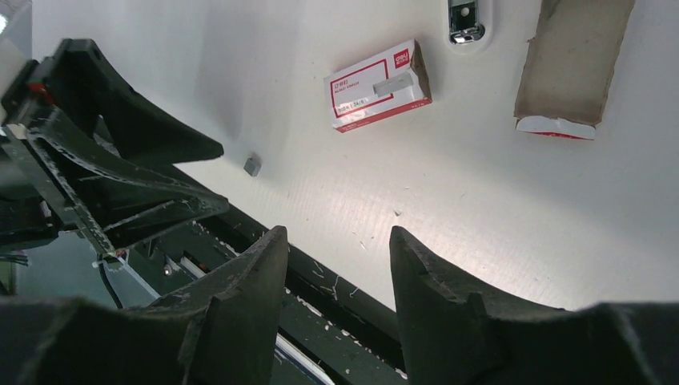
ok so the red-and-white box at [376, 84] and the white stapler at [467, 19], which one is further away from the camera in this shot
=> the red-and-white box
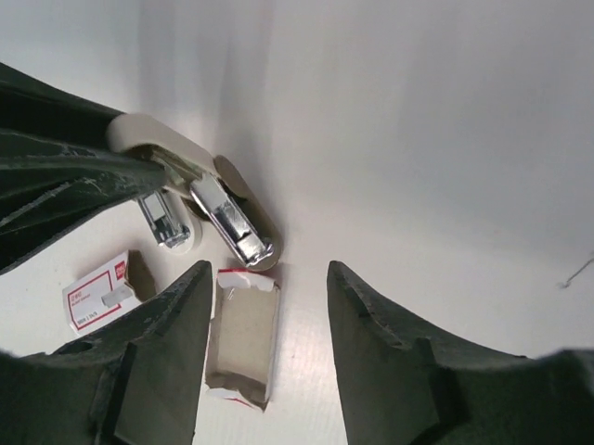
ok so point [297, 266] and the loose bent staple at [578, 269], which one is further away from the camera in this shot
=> point [297, 266]
